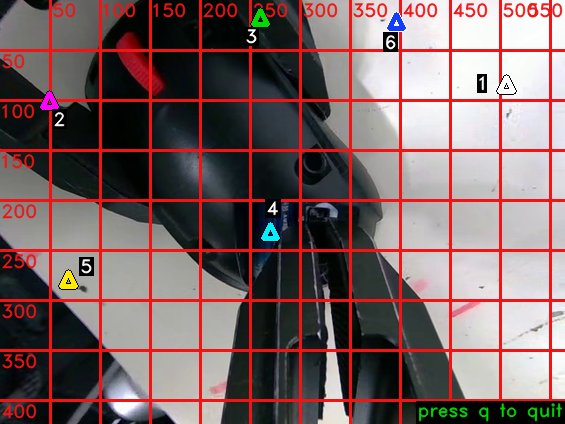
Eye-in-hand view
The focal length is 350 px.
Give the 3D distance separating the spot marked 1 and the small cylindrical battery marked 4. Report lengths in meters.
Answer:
0.091
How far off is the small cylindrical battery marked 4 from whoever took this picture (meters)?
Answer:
0.106
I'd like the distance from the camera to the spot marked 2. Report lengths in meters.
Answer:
0.099
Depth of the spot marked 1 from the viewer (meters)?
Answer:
0.113
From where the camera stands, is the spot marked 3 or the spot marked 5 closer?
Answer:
spot marked 3
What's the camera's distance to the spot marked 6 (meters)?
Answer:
0.112
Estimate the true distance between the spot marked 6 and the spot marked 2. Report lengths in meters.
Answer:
0.109
